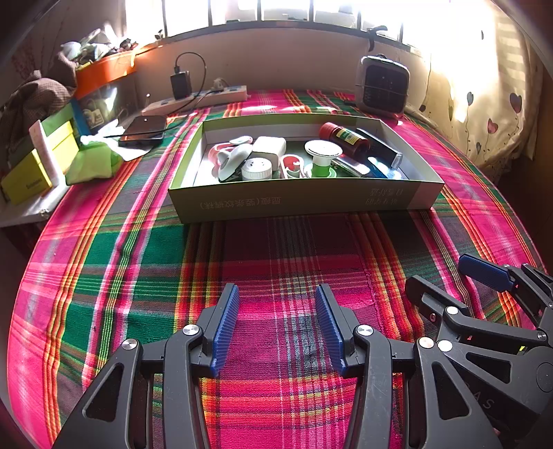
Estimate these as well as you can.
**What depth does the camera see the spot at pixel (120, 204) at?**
Somewhere near 0.185 metres.

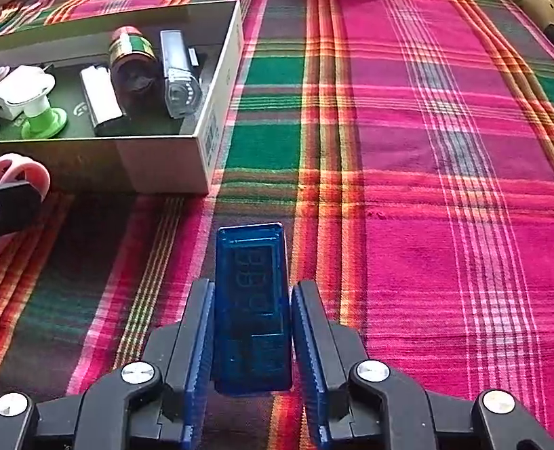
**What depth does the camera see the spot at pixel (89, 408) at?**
Somewhere near 0.067 metres.

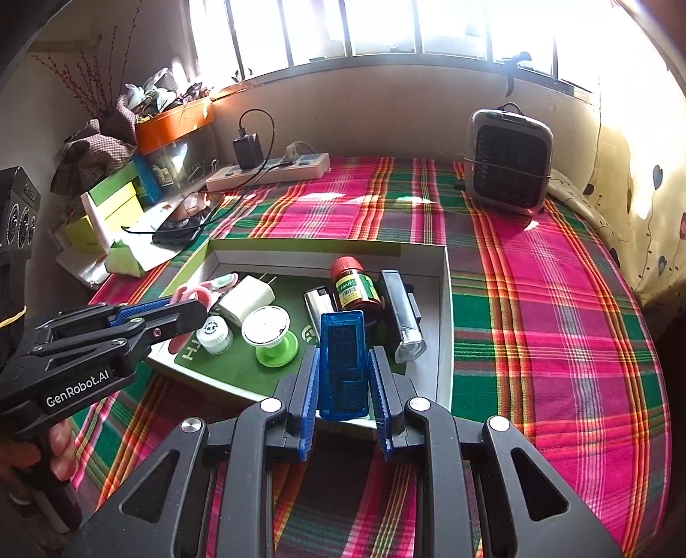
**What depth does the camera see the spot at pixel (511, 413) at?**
Somewhere near 0.131 metres.

